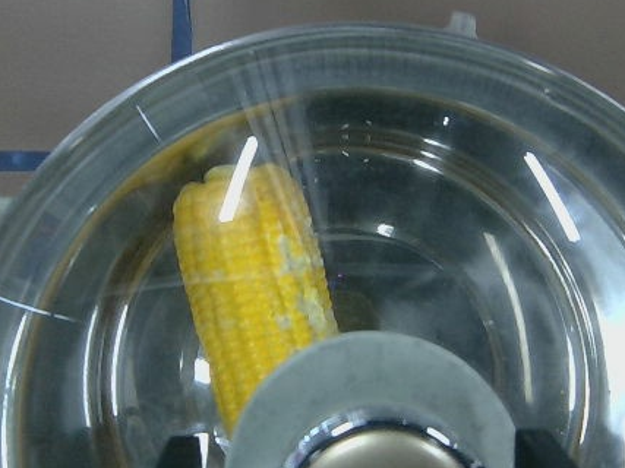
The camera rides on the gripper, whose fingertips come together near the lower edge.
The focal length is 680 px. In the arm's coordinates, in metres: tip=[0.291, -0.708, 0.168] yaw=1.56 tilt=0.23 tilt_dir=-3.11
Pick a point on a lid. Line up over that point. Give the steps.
Lid: at (505, 223)
Going straight down, the gripper lands at: (356, 459)
Offset right in the image: about 0.065 m
Offset up in the image: about 0.066 m
Image right, in the arm's axes = (cos(yaw), sin(yaw)) = (cos(1.56), sin(1.56)) = (0.011, 1.000)
Image up, in the arm's axes = (-sin(yaw), cos(yaw)) = (-1.000, 0.011)
Move = offset right * image right + offset up * image up = 0.065 * (0.011, 1.000) + 0.066 * (-1.000, 0.011) = (-0.065, 0.066) m
Goal = tip + move = (0.291, -0.708) + (-0.065, 0.066) = (0.226, -0.642) m
Length of the move = sqrt((-0.065)^2 + 0.066^2) = 0.093 m
Lined up before moving (within 0.02 m)? 0.093 >= 0.02, so no
